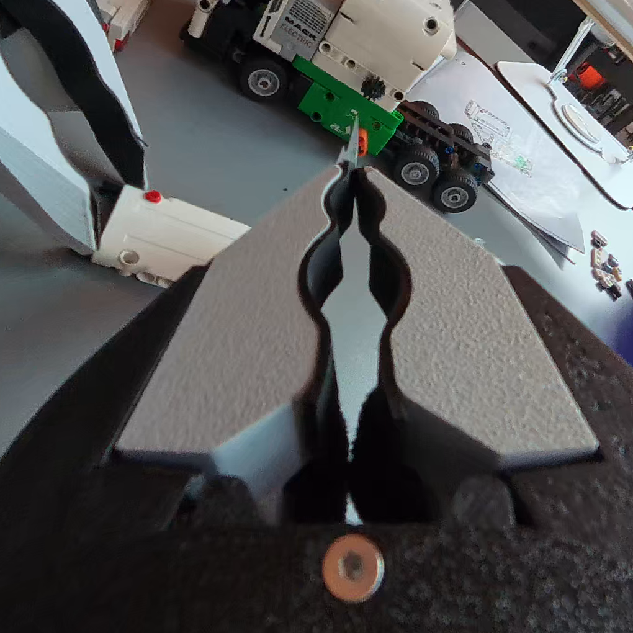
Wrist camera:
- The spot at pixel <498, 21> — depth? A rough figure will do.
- Its depth is about 50 in.
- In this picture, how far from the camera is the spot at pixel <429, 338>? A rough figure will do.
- That's 3 in.
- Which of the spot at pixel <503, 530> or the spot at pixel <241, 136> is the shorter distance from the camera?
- The spot at pixel <503, 530> sits closer.
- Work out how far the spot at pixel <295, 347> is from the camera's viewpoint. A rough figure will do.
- Depth: 3 in.
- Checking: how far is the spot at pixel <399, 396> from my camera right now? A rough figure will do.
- Looks like 3 in.
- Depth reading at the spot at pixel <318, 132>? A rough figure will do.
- 12 in or so.
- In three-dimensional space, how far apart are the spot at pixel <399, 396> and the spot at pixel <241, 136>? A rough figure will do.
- approx 9 in
